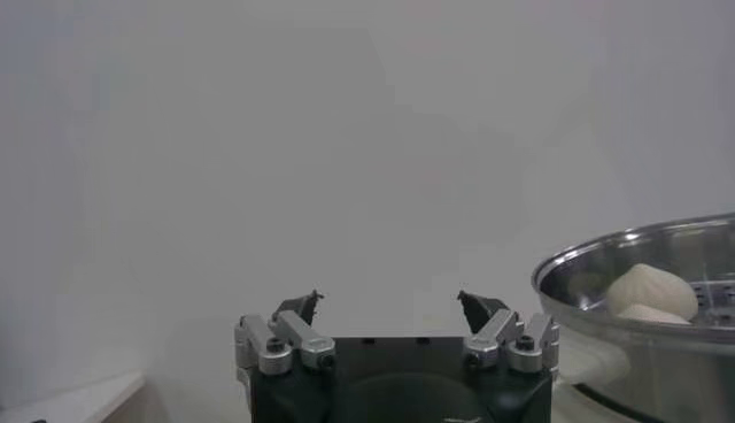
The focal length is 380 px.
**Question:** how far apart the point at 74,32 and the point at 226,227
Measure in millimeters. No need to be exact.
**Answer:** About 379 mm apart.

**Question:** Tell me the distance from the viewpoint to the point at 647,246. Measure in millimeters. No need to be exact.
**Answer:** Roughly 422 mm.

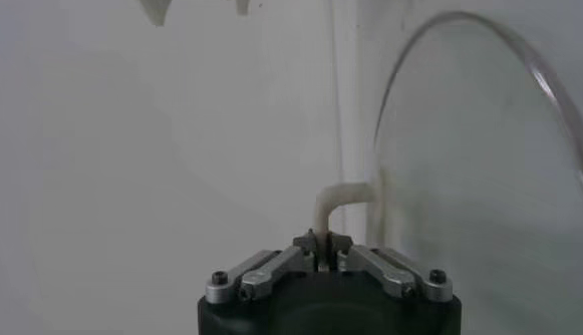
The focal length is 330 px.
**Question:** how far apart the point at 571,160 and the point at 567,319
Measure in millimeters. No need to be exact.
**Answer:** About 64 mm apart.

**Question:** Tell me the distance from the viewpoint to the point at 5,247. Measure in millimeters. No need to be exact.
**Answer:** Roughly 499 mm.

